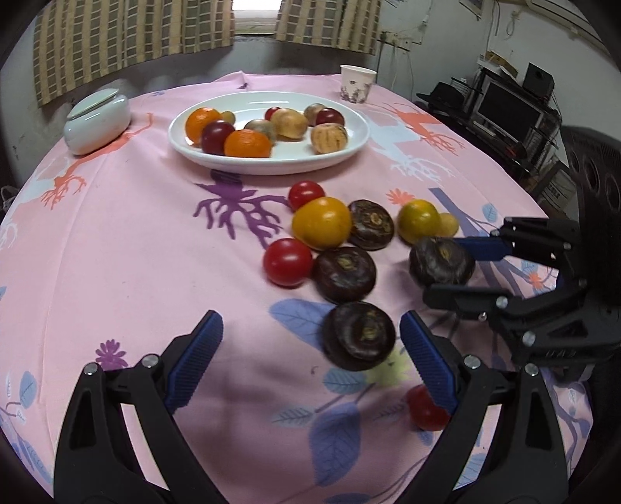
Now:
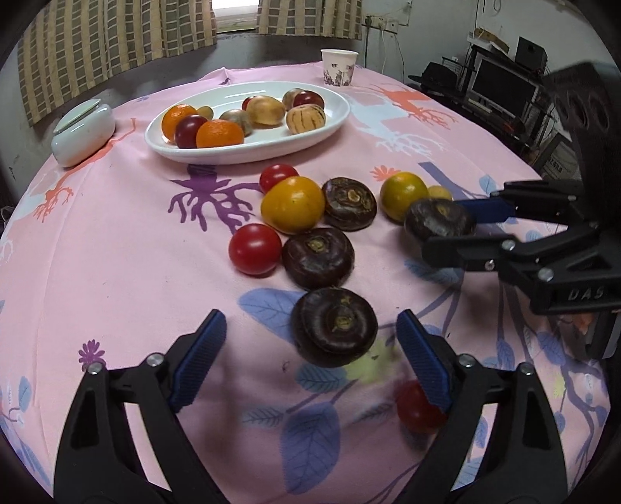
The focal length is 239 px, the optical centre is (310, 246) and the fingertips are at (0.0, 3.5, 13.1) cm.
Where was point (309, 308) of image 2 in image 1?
[341, 319]
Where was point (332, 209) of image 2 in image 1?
[356, 229]
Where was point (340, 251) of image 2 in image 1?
[366, 270]
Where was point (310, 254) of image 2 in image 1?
[340, 271]
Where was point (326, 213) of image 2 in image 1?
[351, 233]
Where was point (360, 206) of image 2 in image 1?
[381, 229]
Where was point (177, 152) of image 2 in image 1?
[203, 156]
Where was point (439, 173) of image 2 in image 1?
[447, 200]
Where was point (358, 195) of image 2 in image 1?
[380, 218]
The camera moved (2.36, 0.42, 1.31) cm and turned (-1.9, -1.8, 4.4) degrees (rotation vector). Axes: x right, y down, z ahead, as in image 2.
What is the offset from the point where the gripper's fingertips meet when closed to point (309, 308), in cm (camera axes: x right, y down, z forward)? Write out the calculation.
Match in image 1: (341, 319)
Lens distortion: small
Corrected for the turn = (341, 319) rotated by (1.9, 1.8, -4.4) degrees = (354, 308)
Disparity in x = 354 − 309 = 45 px
Pixels from centre = 354 − 310 = 44 px
Depth = (focal length × move right − pixels from centre × move ahead) ÷ disparity = (239 × 2.36 − 44 × 1.31) ÷ 45 = (564.04 − 57.64) ÷ 45 = 506.4 ÷ 45 = 11.3 cm
Right of the camera = (x − centre x) × depth ÷ focal length = (309 − 310) × 11.3 ÷ 239 = 0.0 cm
Down from the camera = (y − centre y) × depth ÷ focal length = (308 − 246) × 11.3 ÷ 239 = 2.9 cm
Offset = (right, down, depth) − fingertips = (0.0, 2.9, 11.3) − (0.0, 3.5, 13.1) = (0.0, -0.6, -1.8) cm
Would the fingertips close on that exact spot? yes
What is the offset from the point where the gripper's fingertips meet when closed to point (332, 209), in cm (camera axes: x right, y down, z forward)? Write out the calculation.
Match in image 1: (356, 229)
Lens distortion: small
Corrected for the turn = (356, 229) rotated by (1.9, 1.8, -4.4) degrees = (362, 217)
Disparity in x = 362 − 332 = 30 px
Pixels from centre = 362 − 310 = 52 px
Depth = (focal length × move right − pixels from centre × move ahead) ÷ disparity = (239 × 2.36 − 52 × 1.31) ÷ 30 = (564.04 − 68.12) ÷ 30 = 495.92 ÷ 30 = 16.5 cm
Right of the camera = (x − centre x) × depth ÷ focal length = (332 − 310) × 16.5 ÷ 239 = 1.5 cm
Down from the camera = (y − centre y) × depth ÷ focal length = (209 − 246) × 16.5 ÷ 239 = -2.6 cm
Offset = (right, down, depth) − fingertips = (1.5, -2.6, 16.5) − (0.0, 3.5, 13.1) = (1.5, -6.1, 3.4) cm
Would the fingertips close on that exact spot? no
